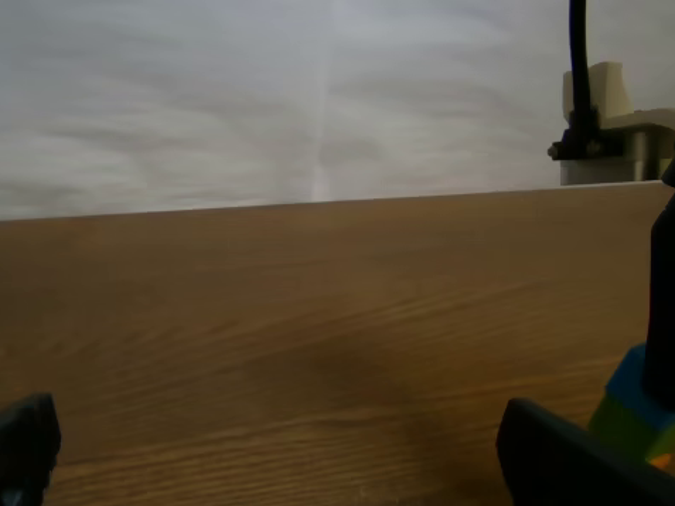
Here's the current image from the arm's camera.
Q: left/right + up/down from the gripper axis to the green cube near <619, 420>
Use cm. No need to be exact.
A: 17 right, 10 down
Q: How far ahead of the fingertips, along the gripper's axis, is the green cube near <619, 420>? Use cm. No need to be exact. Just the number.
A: 11
